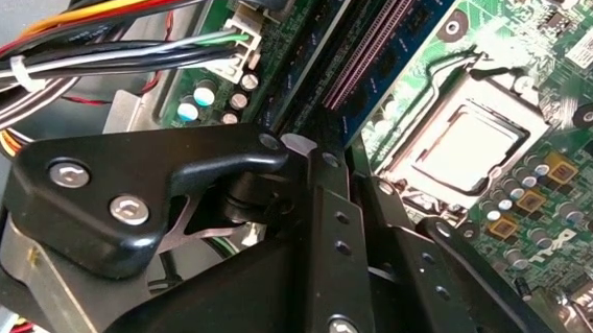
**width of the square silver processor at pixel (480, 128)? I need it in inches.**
Close to 2.2 inches.

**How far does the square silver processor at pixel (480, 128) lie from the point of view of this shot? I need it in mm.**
169 millimeters from the camera.

